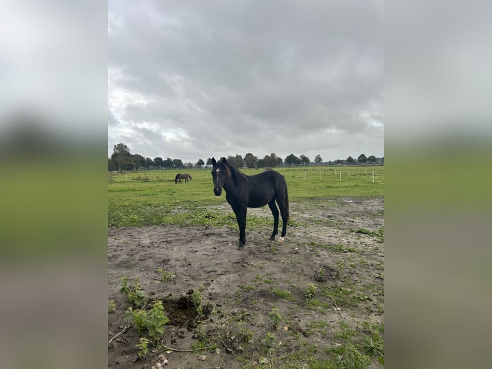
- Tell me the distance between the small shrub at (x=156, y=321) and the dark horse at (x=252, y=195). Round it.
- approx. 2.6 m
- i need the depth for the dark horse at (x=252, y=195)
Round it.
- approx. 4.5 m
- I'd like the distance from the camera to the small shrub at (x=156, y=321). Round it.
- approx. 2.3 m
